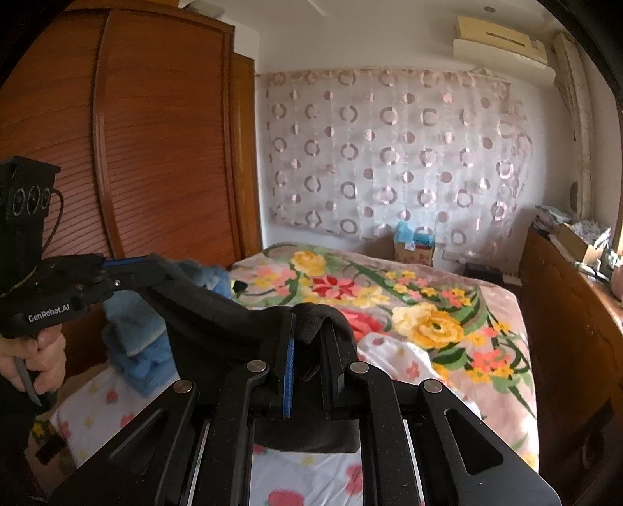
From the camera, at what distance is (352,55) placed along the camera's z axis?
1396mm

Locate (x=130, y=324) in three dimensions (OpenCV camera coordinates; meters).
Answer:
(-0.291, 0.110, 0.312)

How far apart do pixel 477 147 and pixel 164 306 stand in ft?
6.429

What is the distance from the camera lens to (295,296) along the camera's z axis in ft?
3.514

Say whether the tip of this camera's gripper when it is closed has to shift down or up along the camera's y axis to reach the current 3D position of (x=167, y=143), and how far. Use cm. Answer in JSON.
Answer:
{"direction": "up", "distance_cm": 51.7}

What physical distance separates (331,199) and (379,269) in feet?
3.159

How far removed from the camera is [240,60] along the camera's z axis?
1531 mm

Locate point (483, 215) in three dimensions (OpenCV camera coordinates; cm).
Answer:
(135.8, -32.8, 143.7)

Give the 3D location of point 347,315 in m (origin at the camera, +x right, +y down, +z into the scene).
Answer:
(0.170, 0.229, 0.932)

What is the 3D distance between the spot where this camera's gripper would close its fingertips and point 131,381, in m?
0.418

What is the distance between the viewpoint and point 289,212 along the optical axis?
7.369ft

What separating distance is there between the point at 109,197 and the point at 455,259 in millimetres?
2195

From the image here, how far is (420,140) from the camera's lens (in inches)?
58.50

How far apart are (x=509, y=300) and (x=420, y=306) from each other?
22.53 inches

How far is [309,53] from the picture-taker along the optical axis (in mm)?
1518

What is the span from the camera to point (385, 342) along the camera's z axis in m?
0.679

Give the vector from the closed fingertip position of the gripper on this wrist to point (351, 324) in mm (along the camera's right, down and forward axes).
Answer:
(179, 215, 756)

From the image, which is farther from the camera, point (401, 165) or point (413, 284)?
point (401, 165)

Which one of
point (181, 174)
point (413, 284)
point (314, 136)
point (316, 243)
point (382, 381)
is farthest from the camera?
point (316, 243)

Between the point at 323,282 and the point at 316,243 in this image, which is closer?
the point at 323,282

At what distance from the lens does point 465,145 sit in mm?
1327

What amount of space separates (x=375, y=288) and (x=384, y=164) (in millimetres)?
1087

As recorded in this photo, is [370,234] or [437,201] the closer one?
[437,201]

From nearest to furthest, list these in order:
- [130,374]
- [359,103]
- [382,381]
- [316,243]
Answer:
[382,381], [130,374], [359,103], [316,243]

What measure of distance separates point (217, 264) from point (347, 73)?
172.0cm

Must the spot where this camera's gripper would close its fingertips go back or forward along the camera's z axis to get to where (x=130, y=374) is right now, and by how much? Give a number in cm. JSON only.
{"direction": "forward", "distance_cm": 18.5}

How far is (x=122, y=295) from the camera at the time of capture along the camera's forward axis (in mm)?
374
